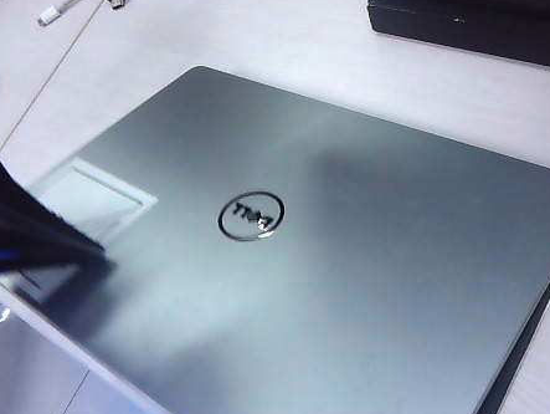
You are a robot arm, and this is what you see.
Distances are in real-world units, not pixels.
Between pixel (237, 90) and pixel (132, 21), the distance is 7.7 inches.
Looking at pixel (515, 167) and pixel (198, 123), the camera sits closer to pixel (515, 167).
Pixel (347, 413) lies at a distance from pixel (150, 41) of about 16.0 inches.
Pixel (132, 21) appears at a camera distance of 22.5 inches.
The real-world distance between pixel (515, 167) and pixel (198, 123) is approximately 8.9 inches.
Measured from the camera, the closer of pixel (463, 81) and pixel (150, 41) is pixel (463, 81).
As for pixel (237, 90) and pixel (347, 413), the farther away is pixel (237, 90).
